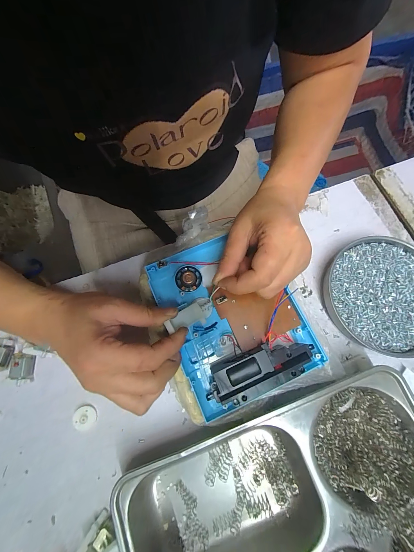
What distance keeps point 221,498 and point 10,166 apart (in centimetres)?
119.5

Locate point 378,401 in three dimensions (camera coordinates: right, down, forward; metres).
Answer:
(0.161, 0.118, 0.210)

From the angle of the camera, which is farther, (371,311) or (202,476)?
(371,311)

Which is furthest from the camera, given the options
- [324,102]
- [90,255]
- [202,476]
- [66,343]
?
[90,255]

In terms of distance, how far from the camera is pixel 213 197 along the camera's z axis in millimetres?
370

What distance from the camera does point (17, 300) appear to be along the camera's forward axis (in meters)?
0.20

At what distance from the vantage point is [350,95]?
0.27 metres

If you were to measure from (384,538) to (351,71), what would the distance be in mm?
461

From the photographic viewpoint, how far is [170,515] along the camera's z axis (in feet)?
0.70

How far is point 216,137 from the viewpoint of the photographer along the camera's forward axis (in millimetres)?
230

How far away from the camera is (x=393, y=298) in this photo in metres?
0.27

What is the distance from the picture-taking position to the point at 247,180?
40.7cm

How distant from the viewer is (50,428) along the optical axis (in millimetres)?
237

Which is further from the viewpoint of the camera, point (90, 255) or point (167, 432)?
point (90, 255)

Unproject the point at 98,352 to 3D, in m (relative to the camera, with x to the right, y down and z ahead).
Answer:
(-0.079, 0.056, 0.163)

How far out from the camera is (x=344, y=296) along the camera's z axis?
0.27m

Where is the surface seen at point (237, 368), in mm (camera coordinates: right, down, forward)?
(26, 79, 191)

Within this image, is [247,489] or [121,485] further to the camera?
[247,489]

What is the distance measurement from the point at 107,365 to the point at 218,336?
11.1 cm

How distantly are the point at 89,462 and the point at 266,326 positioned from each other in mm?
229

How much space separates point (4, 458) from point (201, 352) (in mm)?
230

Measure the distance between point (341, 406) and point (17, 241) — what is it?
3.349 ft

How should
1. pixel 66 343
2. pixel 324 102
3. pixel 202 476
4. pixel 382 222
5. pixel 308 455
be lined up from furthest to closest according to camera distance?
pixel 382 222 > pixel 324 102 > pixel 202 476 > pixel 308 455 > pixel 66 343
